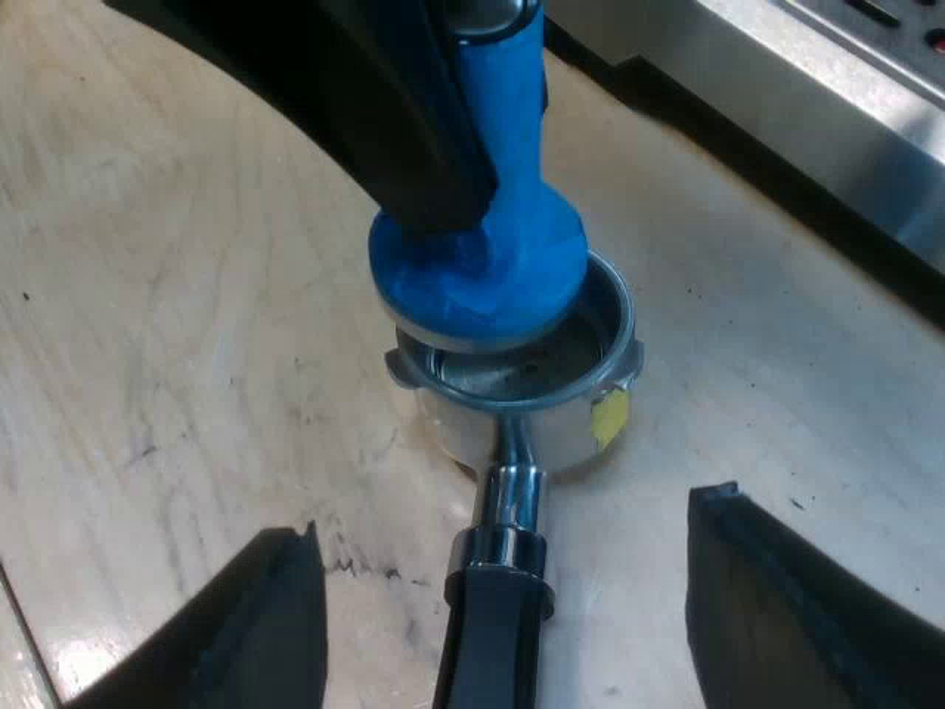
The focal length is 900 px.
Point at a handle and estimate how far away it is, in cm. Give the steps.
Position in the image: (499, 604)
Opposite edges: (446, 635), (537, 645)
Size in the image = sqrt((537 - 446)^2 + (645 - 635)^2) = 92 px
Physical size ≈ 2.0 cm
Depth = focal length * physical size / size in the image = 900 * 2.0 / 92 = 19.6 cm
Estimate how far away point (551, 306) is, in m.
0.20
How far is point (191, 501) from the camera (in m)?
0.24
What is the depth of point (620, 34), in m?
0.29
